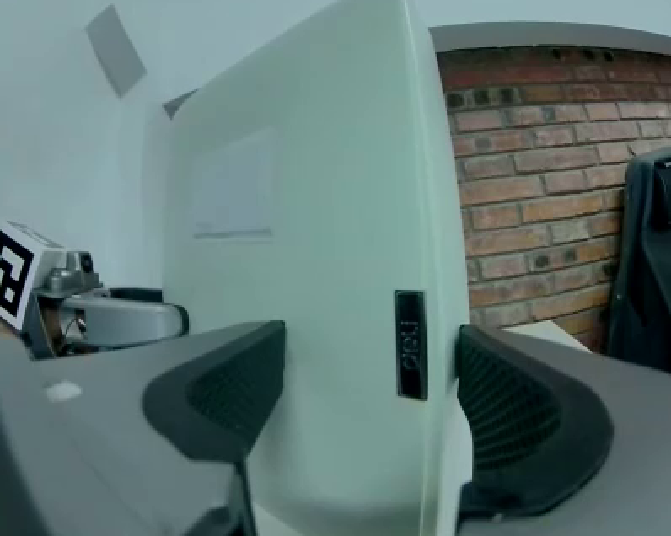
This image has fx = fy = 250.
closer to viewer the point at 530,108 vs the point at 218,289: the point at 218,289
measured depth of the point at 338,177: 8.9 cm
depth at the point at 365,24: 7.4 cm
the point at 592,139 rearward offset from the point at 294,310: 27.2 cm
